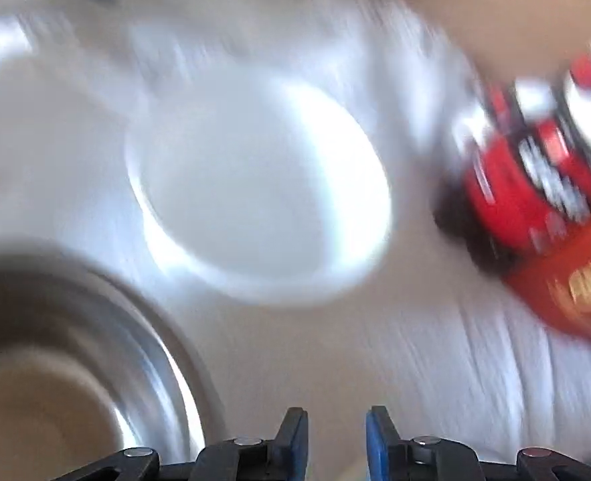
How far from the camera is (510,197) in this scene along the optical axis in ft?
1.140

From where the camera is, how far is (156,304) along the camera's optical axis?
286 millimetres

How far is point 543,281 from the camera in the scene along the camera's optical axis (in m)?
0.393

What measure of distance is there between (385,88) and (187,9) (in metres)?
0.166

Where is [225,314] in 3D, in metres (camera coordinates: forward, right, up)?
(0.301, -0.043, -0.044)

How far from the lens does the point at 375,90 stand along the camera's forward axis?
0.382 metres

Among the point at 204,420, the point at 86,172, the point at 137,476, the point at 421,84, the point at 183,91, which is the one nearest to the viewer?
the point at 137,476

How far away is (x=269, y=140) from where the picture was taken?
1.172ft

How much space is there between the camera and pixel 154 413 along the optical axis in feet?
0.744

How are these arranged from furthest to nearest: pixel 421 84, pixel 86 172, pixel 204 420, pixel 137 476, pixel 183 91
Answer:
pixel 421 84, pixel 183 91, pixel 86 172, pixel 204 420, pixel 137 476

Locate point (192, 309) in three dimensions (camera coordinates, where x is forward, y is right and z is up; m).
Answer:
(0.293, -0.062, -0.040)

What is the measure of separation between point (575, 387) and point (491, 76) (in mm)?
297

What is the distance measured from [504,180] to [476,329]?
4.83 inches

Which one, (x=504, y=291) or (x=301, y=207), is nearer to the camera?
(x=301, y=207)

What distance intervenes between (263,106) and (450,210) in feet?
0.599

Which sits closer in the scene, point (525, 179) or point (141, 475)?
point (141, 475)

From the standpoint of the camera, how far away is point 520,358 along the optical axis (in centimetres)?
38.8

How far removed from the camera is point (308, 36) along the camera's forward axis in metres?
0.361

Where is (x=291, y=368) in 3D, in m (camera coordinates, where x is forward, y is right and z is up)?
(0.300, -0.003, -0.078)

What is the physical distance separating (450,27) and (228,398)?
332 millimetres

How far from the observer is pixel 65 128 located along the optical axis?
28.9 centimetres

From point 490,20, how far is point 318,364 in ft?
0.997

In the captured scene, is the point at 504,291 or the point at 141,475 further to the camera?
the point at 504,291
